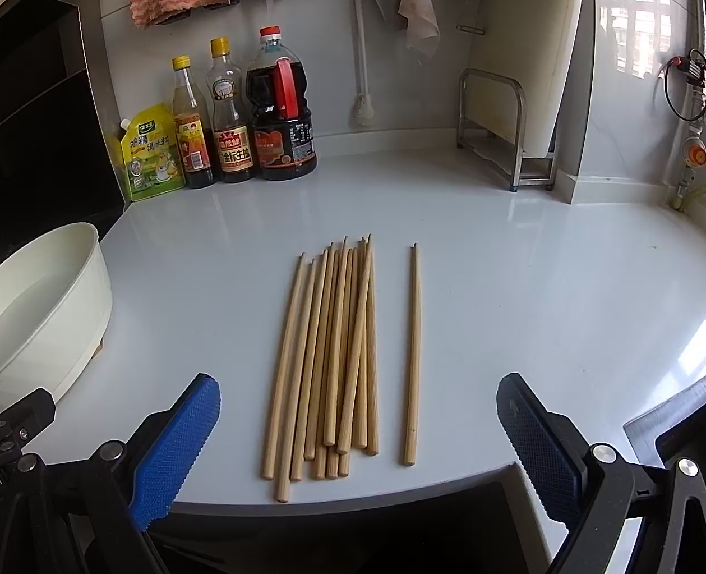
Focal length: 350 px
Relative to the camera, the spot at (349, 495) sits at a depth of 17.8 cm.
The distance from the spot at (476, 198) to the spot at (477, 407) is 32.4 cm.
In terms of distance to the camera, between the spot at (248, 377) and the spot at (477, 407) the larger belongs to the spot at (248, 377).
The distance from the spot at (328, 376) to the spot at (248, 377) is 6.6 cm.
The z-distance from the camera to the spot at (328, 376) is 23.9 cm.
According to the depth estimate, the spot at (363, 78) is 54.2 cm from the camera.
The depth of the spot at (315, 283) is 33.1 cm.
